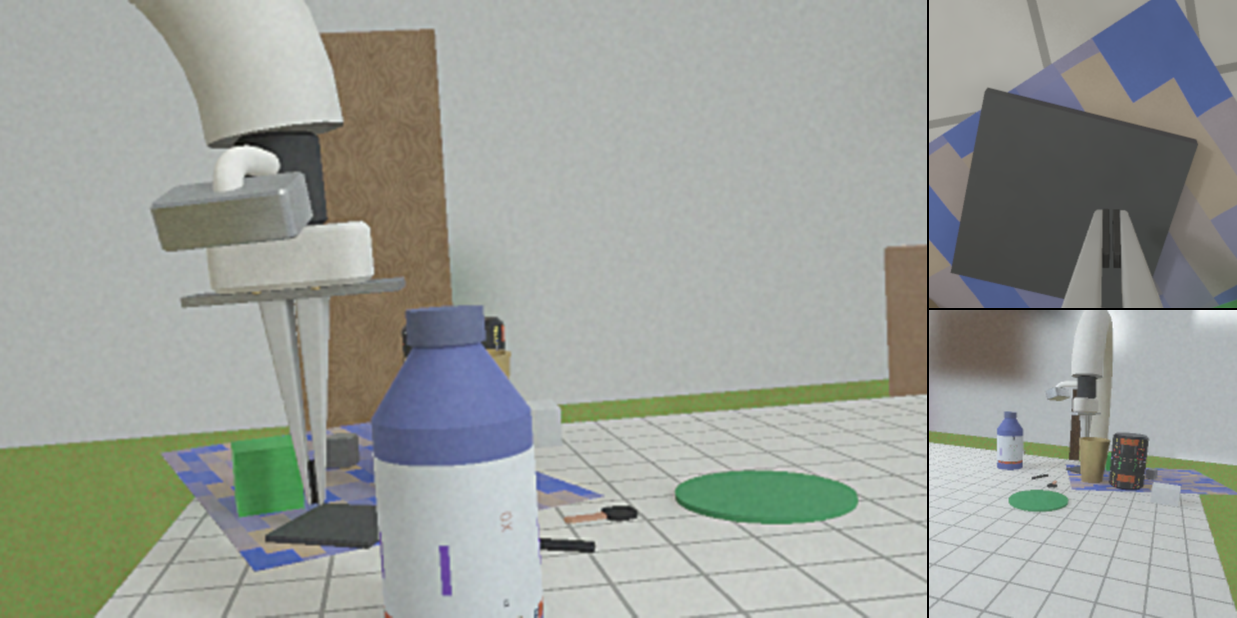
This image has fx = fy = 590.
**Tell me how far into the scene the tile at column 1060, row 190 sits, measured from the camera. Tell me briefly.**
Looks like 18.3 cm.

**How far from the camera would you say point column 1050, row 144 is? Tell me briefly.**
About 17.7 cm from the camera.

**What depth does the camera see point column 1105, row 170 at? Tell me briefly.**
The depth is 17.9 cm.

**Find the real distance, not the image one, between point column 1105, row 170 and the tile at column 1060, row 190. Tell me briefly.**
About 1.6 cm.

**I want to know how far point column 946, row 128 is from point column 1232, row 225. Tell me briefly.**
I'd say 9.6 cm.

